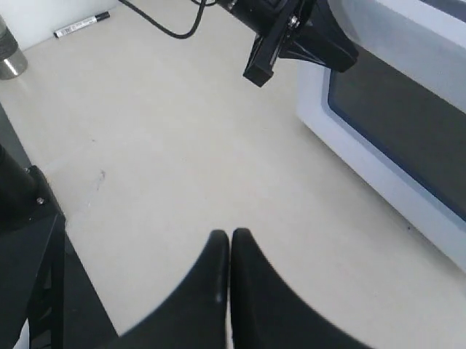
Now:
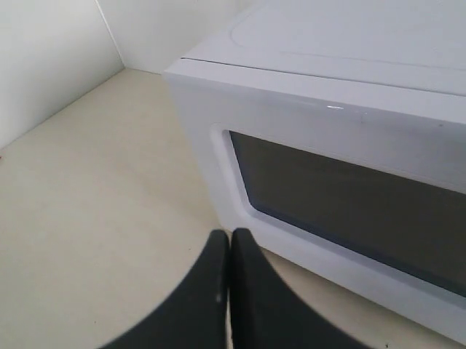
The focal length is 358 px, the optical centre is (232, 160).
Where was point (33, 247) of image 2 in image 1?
[136, 94]
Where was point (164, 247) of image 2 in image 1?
[243, 119]
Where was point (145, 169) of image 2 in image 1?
[235, 52]
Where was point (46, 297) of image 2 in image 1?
[147, 132]
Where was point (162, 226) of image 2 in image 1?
[244, 102]
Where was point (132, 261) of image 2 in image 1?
[216, 123]
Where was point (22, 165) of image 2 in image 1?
[126, 24]
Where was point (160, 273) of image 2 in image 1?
[238, 136]
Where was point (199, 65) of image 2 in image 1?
out of view
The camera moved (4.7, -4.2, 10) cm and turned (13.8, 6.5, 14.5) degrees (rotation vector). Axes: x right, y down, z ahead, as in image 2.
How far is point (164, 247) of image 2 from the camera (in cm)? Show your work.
Same point in image 1: (243, 119)
Lens distortion: small
Corrected for the turn = (243, 119) rotated by (-13.8, -6.5, -14.5) degrees = (203, 209)
Disparity in x = 203 − 164 = 39 px
Pixels from centre = 203 − 232 = -29 px
Depth = (focal length × move right − pixels from centre × move ahead) ÷ disparity = (358 × 4.7 − (-29) × 10) ÷ 39 = (1682.6 − (-290)) ÷ 39 = 1972.6 ÷ 39 = 50.6 cm
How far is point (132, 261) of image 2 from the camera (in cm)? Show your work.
Same point in image 1: (216, 123)
Lens distortion: small
Corrected for the turn = (216, 123) rotated by (-13.8, -6.5, -14.5) degrees = (177, 219)
Disparity in x = 177 − 132 = 45 px
Pixels from centre = 177 − 232 = -55 px
Depth = (focal length × move right − pixels from centre × move ahead) ÷ disparity = (358 × 4.7 − (-55) × 10) ÷ 45 = (1682.6 − (-550)) ÷ 45 = 2232.6 ÷ 45 = 49.6 cm
